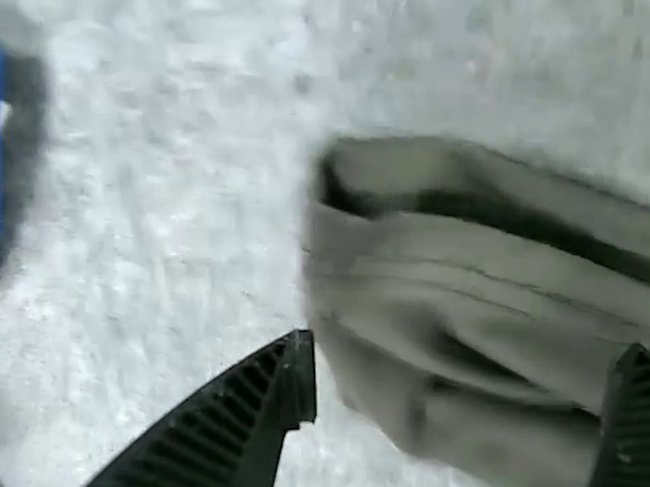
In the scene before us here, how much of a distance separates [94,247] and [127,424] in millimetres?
61

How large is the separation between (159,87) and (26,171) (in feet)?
0.120

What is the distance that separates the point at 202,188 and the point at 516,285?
0.075 m

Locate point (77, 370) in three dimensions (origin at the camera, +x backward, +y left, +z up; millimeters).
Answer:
(-171, 67, -35)

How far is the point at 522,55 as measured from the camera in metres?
0.125

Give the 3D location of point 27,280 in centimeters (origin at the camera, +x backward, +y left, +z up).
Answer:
(-15.5, 7.3, -0.9)

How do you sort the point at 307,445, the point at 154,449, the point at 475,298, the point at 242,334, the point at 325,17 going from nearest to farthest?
the point at 154,449
the point at 325,17
the point at 475,298
the point at 242,334
the point at 307,445

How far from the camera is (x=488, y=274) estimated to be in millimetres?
141

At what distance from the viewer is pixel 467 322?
5.74 inches

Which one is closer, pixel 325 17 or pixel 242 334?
pixel 325 17

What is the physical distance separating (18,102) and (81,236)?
0.110 feet

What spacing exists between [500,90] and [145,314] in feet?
0.333

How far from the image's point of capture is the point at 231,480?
0.089 m

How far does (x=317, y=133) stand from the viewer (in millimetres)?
133

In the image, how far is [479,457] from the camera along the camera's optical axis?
16.8 cm

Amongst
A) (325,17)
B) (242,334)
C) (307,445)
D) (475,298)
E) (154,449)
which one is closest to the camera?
(154,449)

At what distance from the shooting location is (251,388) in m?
0.111

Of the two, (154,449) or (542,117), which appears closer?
(154,449)

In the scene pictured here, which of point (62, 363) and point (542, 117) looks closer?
point (542, 117)

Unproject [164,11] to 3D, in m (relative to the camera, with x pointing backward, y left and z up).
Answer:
(-0.120, 0.031, 0.044)

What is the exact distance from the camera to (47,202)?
14.2 centimetres

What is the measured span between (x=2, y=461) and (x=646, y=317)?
18.6cm

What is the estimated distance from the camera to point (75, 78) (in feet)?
0.415
